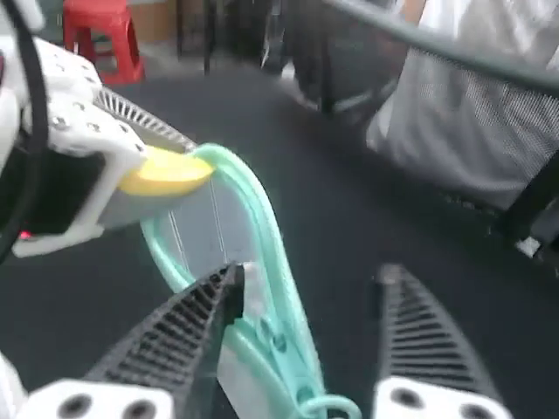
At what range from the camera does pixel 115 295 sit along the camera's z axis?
0.343 metres

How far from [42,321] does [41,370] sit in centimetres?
4.1

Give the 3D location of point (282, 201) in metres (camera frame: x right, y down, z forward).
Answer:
(0.009, -0.003, 0.449)

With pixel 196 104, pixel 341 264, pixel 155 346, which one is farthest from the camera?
pixel 196 104

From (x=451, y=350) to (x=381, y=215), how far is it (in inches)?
14.94

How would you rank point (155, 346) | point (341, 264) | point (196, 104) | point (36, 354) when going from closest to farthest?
point (155, 346), point (36, 354), point (341, 264), point (196, 104)

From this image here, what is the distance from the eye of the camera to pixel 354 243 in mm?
419

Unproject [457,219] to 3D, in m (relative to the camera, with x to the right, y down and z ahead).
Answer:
(0.213, 0.019, 0.464)

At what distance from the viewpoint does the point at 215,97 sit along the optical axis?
0.582m

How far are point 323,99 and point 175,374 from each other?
573 millimetres

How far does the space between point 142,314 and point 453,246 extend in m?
0.325

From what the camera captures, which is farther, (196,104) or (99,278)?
(196,104)

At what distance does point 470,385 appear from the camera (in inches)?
2.99

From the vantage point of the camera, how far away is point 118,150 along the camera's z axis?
0.138 meters

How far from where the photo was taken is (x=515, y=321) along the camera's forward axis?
1.231 feet

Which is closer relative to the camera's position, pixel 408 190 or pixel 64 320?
pixel 64 320

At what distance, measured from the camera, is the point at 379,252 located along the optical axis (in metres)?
0.414

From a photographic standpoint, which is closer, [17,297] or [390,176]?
[17,297]

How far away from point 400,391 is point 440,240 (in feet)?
1.299

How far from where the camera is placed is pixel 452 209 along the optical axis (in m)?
0.474

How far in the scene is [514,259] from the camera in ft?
1.411

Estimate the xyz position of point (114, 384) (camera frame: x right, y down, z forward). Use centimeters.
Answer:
(-3.1, 3.5, 7.7)

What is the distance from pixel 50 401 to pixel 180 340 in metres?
0.029
